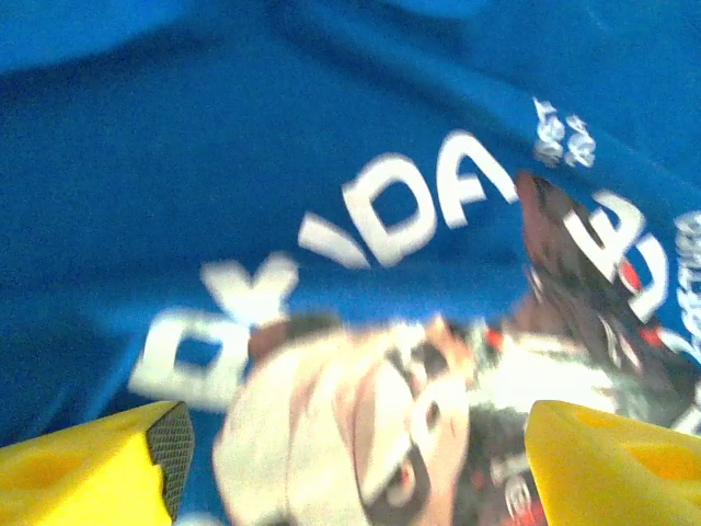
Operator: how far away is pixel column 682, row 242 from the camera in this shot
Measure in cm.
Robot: About 17.7 cm
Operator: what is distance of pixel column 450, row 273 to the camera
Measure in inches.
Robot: About 5.2 in
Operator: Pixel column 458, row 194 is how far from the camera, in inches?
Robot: About 5.4 in
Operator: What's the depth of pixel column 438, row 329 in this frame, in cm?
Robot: About 13.2 cm
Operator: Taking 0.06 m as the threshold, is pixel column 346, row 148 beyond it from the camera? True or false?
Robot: True
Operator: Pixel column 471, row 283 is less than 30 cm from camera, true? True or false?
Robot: True
